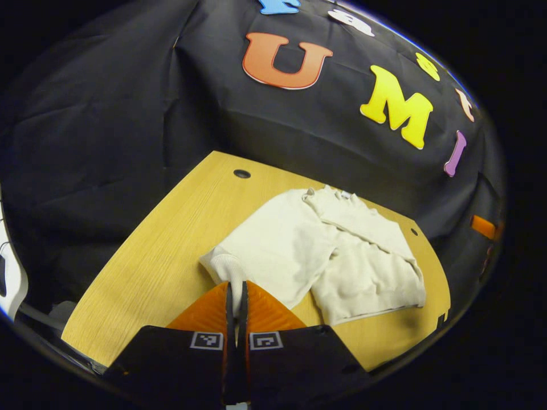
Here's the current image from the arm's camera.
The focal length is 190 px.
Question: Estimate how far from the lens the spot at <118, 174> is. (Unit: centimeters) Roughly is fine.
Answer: 46

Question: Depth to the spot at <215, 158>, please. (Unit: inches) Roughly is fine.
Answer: 22

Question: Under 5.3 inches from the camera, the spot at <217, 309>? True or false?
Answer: true

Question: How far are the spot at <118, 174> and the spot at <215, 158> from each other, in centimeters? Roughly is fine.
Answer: 37

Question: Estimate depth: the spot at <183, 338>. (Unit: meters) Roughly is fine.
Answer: 0.05

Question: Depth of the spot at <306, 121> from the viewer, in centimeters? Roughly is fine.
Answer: 55

